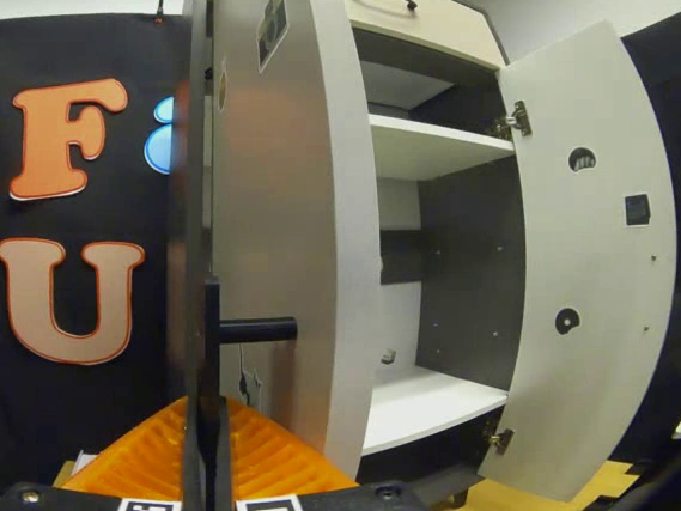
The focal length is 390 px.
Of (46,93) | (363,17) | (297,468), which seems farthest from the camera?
(46,93)

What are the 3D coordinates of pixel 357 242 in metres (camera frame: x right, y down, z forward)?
(0.005, -0.004, 0.101)

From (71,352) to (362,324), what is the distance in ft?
1.203

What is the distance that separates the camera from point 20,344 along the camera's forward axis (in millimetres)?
289

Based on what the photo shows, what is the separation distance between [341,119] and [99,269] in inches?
13.29

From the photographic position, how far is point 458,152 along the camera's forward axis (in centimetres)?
28.7

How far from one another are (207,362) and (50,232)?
0.313 m

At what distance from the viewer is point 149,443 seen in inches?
3.77

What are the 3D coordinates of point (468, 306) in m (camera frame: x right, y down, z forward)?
(0.126, 0.057, 0.353)

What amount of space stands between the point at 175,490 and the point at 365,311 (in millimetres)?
72

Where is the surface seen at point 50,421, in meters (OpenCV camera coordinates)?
(-0.302, 0.237, 0.309)

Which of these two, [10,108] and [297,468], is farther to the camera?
[10,108]

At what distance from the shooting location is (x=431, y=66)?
0.895ft

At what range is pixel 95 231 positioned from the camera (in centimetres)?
32.5

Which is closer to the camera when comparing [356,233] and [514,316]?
[356,233]

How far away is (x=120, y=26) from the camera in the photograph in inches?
12.40

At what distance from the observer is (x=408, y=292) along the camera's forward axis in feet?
1.346

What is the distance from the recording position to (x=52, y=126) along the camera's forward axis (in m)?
0.285

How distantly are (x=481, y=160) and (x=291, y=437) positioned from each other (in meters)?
0.291

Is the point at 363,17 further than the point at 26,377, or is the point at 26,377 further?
the point at 26,377

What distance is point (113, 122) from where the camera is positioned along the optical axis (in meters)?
0.324

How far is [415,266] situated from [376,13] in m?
0.281

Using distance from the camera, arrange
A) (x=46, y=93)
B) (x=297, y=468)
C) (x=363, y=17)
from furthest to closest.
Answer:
(x=46, y=93), (x=363, y=17), (x=297, y=468)
